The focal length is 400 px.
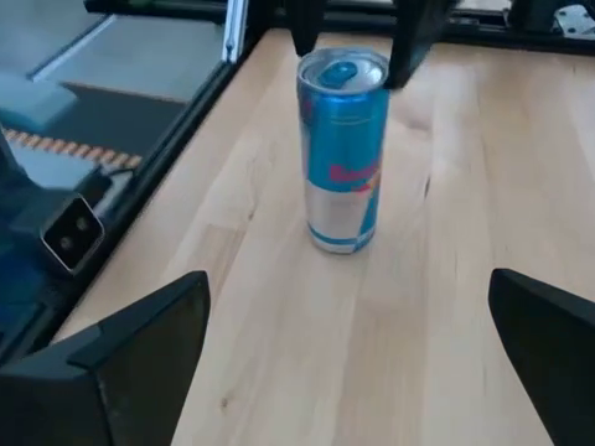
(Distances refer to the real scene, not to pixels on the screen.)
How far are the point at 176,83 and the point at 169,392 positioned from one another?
2224 millimetres

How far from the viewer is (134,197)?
347 mm

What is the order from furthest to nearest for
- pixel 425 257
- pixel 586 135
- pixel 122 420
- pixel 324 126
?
pixel 586 135 → pixel 425 257 → pixel 324 126 → pixel 122 420

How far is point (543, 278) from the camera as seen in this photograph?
0.28m

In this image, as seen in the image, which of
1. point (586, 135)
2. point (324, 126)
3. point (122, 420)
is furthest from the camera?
point (586, 135)

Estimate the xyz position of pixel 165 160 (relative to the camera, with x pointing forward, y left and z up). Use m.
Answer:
(0.384, 0.124, 0.059)

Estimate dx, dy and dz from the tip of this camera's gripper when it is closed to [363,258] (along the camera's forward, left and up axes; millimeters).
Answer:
(191, -36, -8)

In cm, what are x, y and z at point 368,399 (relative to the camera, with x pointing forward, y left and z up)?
(23.3, -4.2, -10.2)

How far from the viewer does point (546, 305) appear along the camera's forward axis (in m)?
0.08

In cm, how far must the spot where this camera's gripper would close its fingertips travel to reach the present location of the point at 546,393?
5.0

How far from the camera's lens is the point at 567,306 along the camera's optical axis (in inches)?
3.12

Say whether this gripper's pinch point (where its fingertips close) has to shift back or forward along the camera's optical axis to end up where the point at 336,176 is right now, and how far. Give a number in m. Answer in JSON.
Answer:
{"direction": "forward", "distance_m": 0.135}

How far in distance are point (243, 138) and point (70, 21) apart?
2.98 meters

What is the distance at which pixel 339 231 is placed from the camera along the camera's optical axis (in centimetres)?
28.1

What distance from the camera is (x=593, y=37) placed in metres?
0.48

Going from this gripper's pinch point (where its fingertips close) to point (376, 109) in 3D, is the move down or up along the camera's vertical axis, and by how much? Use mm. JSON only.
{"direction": "up", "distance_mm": 79}

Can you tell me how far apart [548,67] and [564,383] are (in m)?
0.52

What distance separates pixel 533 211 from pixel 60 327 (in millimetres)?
366

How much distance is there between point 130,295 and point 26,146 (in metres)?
1.87

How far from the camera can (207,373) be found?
0.25 metres

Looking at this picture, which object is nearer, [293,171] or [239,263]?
[239,263]

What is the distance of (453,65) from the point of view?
0.49m

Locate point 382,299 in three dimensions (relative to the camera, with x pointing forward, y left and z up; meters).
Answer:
(0.276, -0.059, -0.052)

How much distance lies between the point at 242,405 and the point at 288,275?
93 millimetres

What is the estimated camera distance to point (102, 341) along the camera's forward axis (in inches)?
2.69

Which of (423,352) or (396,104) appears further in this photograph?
(396,104)

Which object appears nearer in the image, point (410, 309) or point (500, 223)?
point (410, 309)
